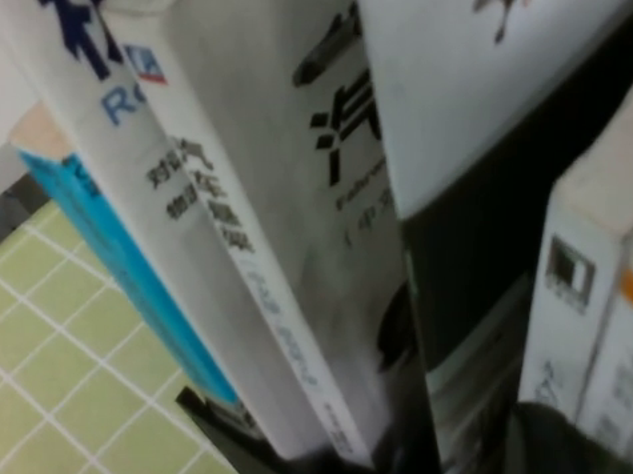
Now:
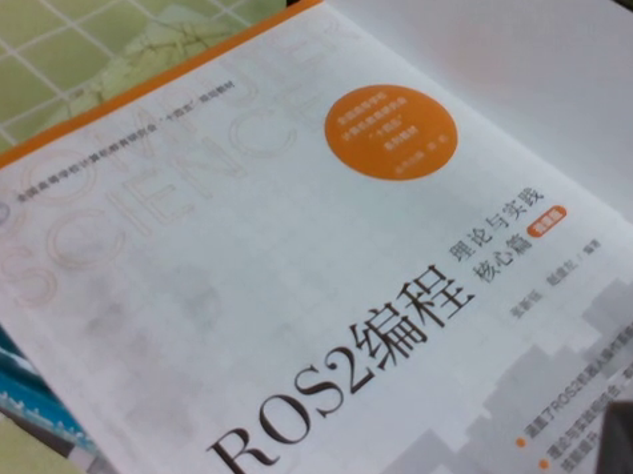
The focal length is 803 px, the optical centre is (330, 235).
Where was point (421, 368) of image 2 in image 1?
out of view
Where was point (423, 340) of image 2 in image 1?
out of view
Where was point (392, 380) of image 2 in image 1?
out of view
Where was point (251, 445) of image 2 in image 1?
out of view
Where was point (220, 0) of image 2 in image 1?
[194, 445]
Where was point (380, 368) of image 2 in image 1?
out of view
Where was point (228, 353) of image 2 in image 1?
out of view
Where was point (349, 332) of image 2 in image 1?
out of view
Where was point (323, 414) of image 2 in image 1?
out of view
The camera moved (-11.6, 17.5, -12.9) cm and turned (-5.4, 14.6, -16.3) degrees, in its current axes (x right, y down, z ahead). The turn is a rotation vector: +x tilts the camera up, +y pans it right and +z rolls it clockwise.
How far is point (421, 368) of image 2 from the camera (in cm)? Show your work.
In image 1: out of view, so can't triangulate
Depth ≈ 24.4 cm
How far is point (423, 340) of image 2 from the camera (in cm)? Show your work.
In image 1: out of view, so can't triangulate
Depth ≈ 24.9 cm
